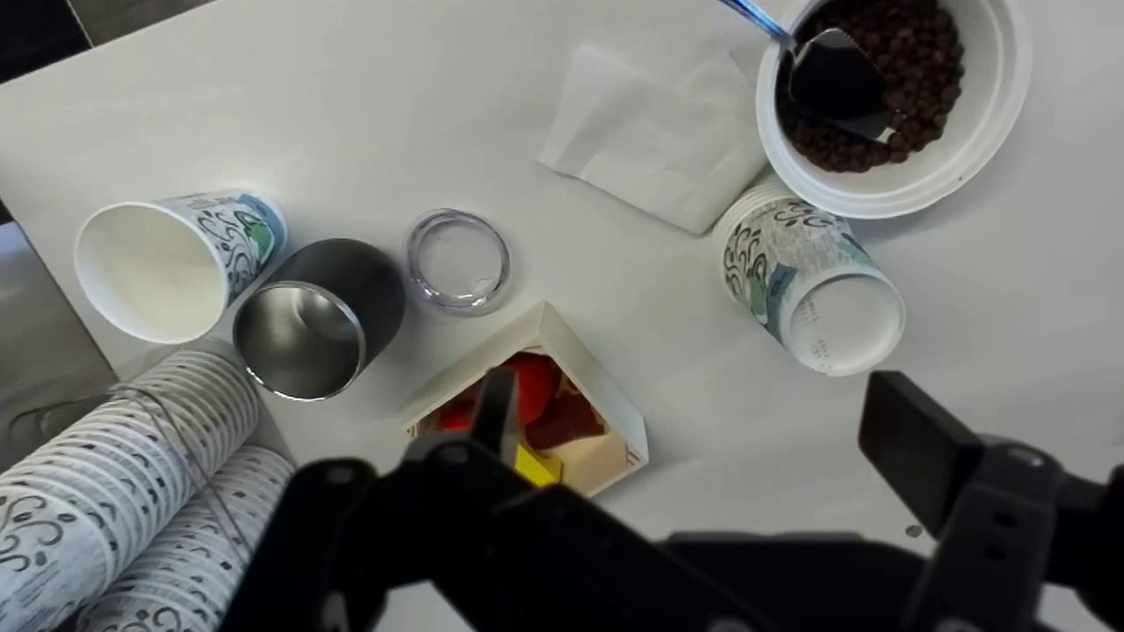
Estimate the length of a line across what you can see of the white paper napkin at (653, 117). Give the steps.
Real span: about 14.2 cm
Opposite edges: (567, 79), (762, 166)
Span in the image = sqrt((762 - 567)^2 + (166 - 79)^2) = 214 px
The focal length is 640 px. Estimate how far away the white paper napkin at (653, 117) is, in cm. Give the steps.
Distance = focal length * real span / span in the image = 640 * 14.2 / 214 = 42.5 cm
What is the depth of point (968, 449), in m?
0.123
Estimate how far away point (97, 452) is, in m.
0.396
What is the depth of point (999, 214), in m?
0.451
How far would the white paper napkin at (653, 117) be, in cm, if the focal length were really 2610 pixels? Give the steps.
Distance = focal length * real span / span in the image = 2610 * 14.2 / 214 = 173.2 cm
